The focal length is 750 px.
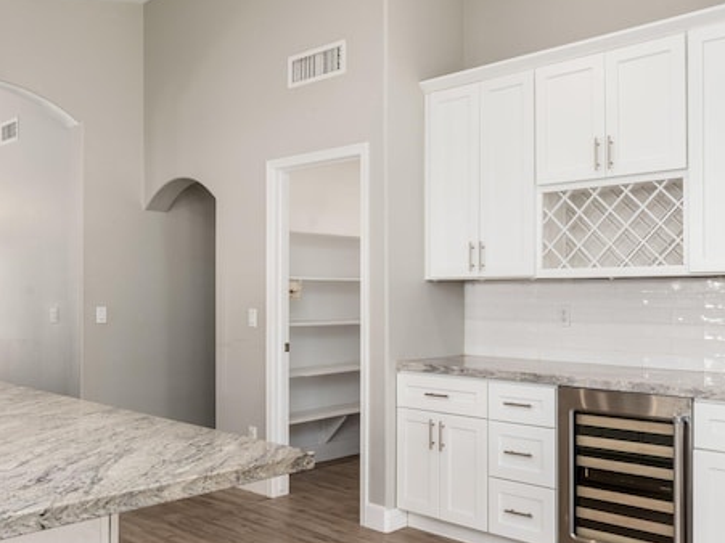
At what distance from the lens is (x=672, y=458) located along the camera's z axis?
300cm

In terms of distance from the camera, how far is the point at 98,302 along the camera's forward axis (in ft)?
18.3

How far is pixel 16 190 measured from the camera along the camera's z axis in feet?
22.6

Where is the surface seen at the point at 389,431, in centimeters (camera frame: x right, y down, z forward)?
(15, 89, 411)

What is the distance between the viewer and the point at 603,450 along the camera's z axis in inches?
127

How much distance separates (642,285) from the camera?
12.2 feet

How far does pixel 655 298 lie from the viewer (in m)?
3.68

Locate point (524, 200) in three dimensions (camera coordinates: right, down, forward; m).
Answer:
(0.84, -0.37, 3.85)

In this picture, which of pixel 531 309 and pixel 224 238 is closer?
pixel 531 309

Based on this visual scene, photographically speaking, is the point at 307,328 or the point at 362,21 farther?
the point at 307,328

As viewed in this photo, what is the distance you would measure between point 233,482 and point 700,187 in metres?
2.51

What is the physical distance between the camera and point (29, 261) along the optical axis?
267 inches

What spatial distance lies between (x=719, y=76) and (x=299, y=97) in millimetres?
2428

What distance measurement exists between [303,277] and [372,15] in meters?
2.05

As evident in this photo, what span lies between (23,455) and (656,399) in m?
2.39

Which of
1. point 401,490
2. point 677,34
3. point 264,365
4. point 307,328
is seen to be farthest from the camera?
point 307,328

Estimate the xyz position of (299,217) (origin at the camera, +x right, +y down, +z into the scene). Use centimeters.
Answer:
(-47, -40, 563)

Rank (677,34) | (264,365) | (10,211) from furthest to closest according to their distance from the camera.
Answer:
(10,211), (264,365), (677,34)

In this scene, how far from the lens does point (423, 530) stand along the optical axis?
4.04 m

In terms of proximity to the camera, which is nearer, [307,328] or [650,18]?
[650,18]

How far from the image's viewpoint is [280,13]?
4.78 m

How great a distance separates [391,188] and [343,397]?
2.36 metres

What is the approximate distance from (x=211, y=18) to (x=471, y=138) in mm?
2310
